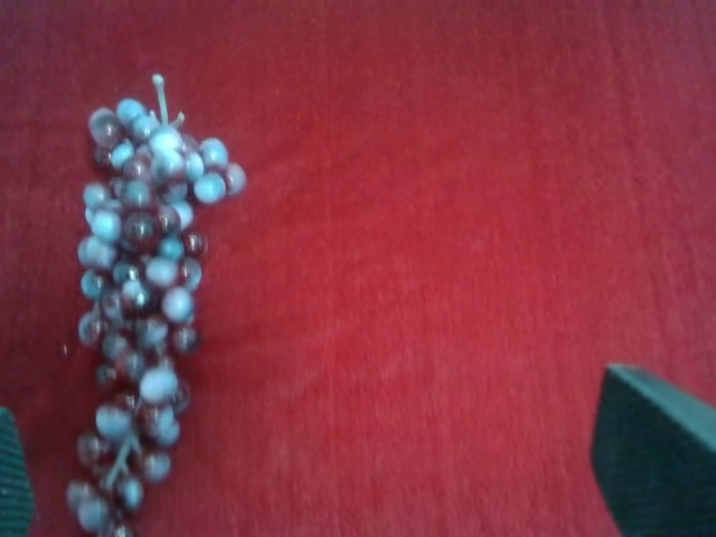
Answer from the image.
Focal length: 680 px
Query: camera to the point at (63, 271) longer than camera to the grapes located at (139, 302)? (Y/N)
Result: Y
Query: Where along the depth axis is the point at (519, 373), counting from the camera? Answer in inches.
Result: 15.5 in
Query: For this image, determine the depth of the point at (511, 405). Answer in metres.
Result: 0.388 m
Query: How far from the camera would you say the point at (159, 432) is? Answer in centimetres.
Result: 36.2 cm
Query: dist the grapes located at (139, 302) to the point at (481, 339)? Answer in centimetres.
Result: 19.2 cm
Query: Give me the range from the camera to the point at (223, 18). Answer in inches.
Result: 18.8 in
